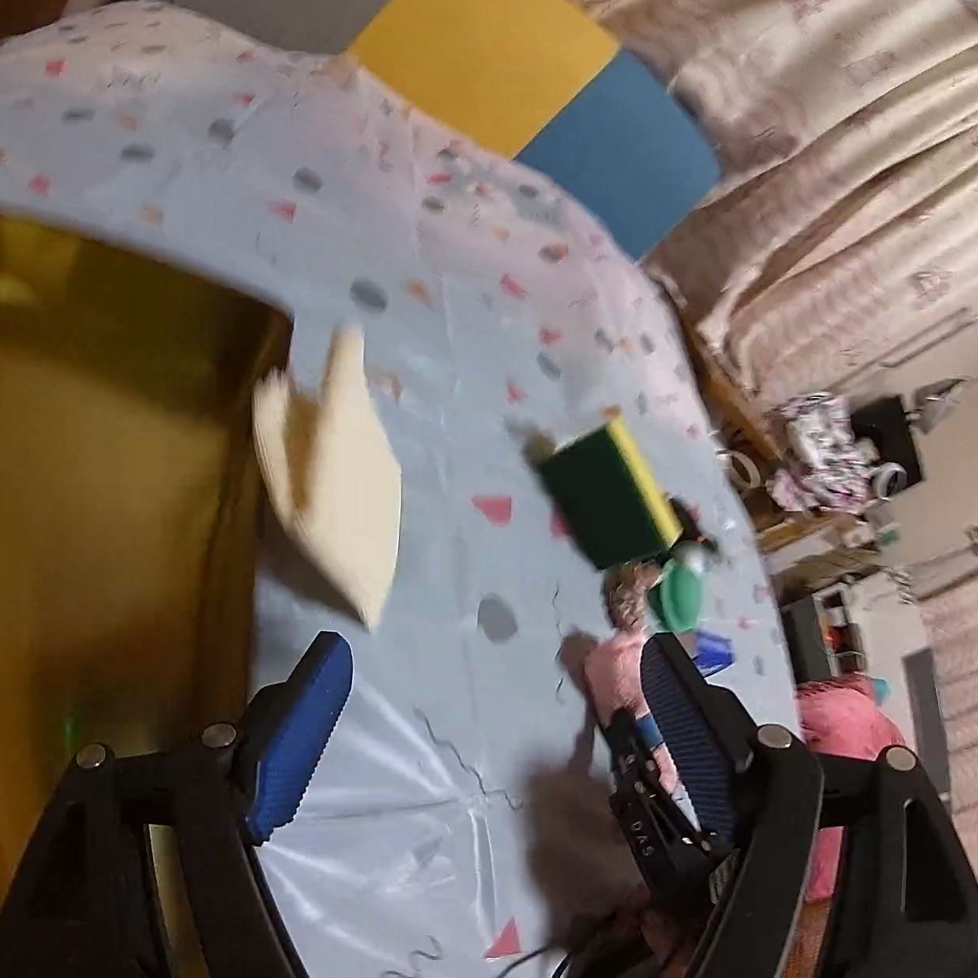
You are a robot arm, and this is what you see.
To grasp the sponge @ (616,512), the gripper must open about 8 cm.
From the viewpoint of this photo, the sponge @ (616,512) is 35 cm away.
